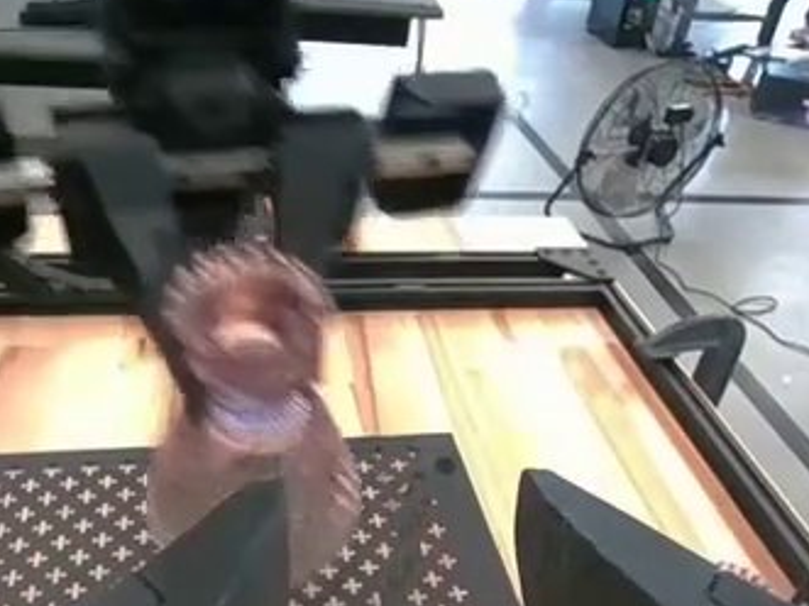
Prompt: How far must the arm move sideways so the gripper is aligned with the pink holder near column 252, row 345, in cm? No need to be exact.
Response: left by 3 centimeters

